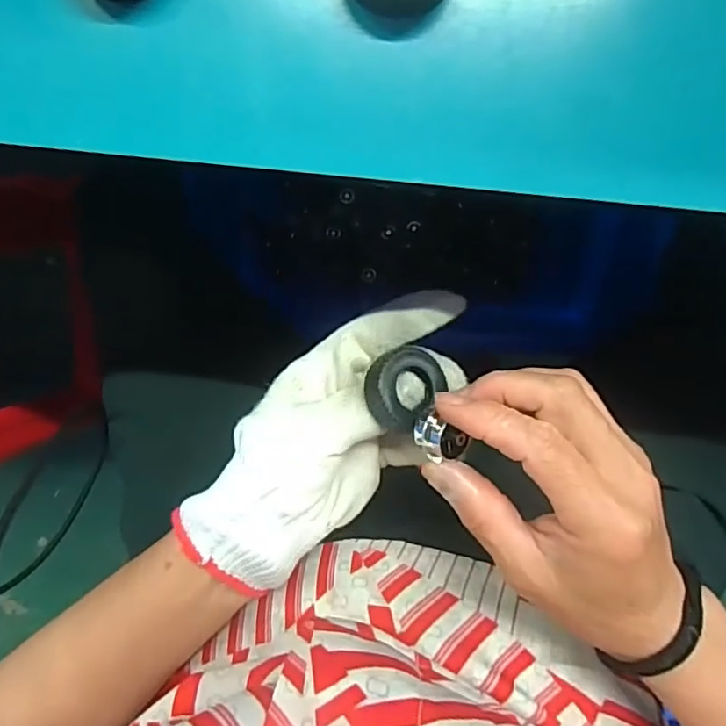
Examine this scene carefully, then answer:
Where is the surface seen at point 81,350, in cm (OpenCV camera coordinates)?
(-36.5, -1.7, 71.4)

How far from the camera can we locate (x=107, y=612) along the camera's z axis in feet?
0.919

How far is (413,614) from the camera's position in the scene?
29.0cm

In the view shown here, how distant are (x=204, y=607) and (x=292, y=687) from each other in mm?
93

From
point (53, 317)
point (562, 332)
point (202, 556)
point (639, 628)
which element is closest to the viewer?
point (639, 628)

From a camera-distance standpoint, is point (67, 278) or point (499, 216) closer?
point (67, 278)

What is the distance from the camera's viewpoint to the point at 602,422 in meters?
0.231

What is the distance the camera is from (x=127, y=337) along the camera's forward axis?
2.533ft

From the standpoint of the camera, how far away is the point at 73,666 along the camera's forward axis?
0.892 feet

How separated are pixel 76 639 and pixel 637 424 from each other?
642 millimetres

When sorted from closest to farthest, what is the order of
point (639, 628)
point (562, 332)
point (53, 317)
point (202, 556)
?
point (639, 628) < point (202, 556) < point (53, 317) < point (562, 332)

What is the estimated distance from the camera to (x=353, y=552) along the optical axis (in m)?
0.315

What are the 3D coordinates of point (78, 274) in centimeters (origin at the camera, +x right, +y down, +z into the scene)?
(-36.4, -11.4, 69.4)

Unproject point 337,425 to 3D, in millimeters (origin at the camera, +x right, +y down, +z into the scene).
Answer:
(-12, 27, 260)

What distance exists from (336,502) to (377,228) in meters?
0.665

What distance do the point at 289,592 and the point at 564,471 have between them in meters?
0.163

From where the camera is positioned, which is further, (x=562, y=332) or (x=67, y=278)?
(x=562, y=332)

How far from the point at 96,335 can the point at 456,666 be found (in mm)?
629

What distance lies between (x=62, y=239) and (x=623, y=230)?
674mm

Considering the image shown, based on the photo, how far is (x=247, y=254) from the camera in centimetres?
85.6

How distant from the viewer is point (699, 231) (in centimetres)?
64.8

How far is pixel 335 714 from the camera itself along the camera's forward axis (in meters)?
0.207

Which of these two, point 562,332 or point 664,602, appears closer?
point 664,602
